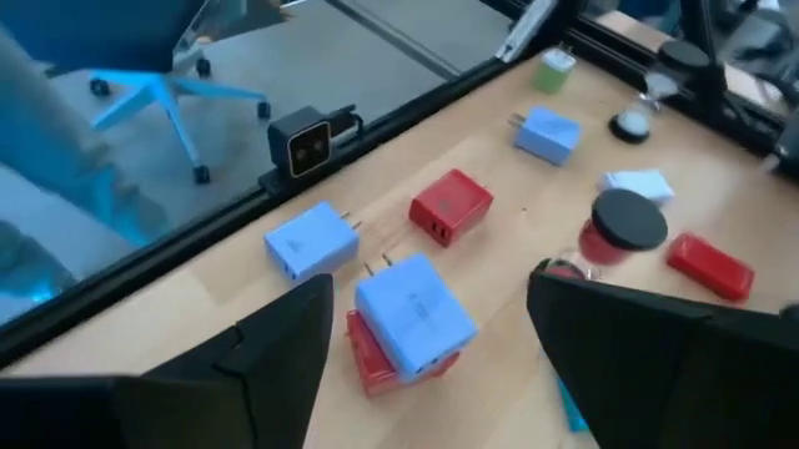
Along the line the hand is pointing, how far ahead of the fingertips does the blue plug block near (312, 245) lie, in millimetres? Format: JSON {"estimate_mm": 174}
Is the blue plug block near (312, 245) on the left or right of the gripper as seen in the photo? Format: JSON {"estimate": "left"}
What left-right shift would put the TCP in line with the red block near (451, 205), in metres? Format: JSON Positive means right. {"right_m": 0.033}
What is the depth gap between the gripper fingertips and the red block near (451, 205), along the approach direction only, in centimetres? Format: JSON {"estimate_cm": 22.3}
